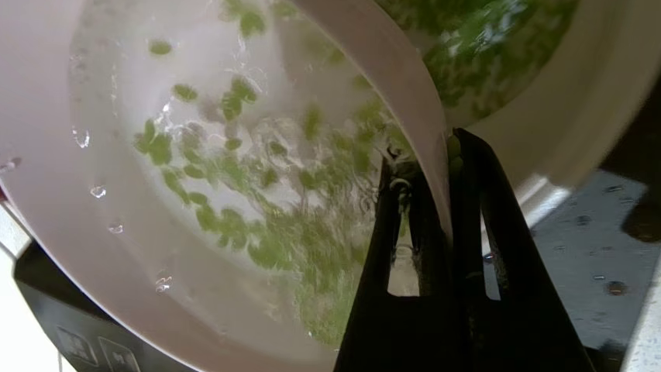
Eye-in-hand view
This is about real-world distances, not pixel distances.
point-to-point distance the spot at <43, 217>–the spot at <87, 218> = 0.013 meters.
nearest pick (the spot at <87, 218>, the spot at <44, 50>) = The spot at <44, 50>.
the spot at <44, 50> to the bowl located at <128, 120> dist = 0.032 meters.
the bowl located at <128, 120> distance to camera = 0.179 meters.
3D dist the spot at <207, 97> to the spot at <223, 237> = 0.052 meters.
distance from camera to the spot at <43, 217> = 0.173 meters.
